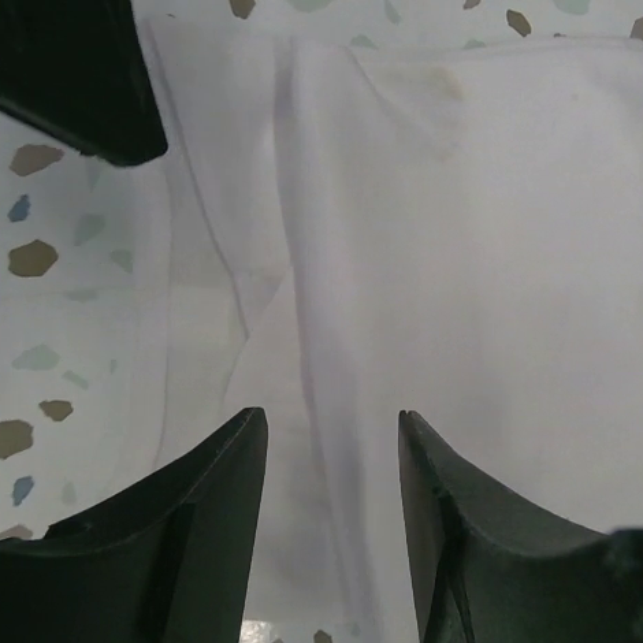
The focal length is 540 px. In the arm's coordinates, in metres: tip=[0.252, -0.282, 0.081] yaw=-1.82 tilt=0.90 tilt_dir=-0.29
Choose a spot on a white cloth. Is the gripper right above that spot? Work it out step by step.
White cloth: at (483, 208)
Where the gripper would land: (328, 401)
Error right in the picture: about 0.066 m
Error up in the picture: about 0.082 m
Picture right, in the arm's axes = (cos(yaw), sin(yaw)) = (cos(-1.82), sin(-1.82)) = (-0.247, -0.969)
Picture up, in the arm's axes = (-sin(yaw), cos(yaw)) = (0.969, -0.247)
Move = error right * picture right + error up * picture up = 0.066 * (-0.247, -0.969) + 0.082 * (0.969, -0.247) = (0.063, -0.084) m
Goal = tip + move = (0.252, -0.282) + (0.063, -0.084) = (0.315, -0.366) m
Distance to move = sqrt(0.063^2 + (-0.084)^2) = 0.105 m
Lined up (within 0.02 m)? 0.105 >= 0.02, so no
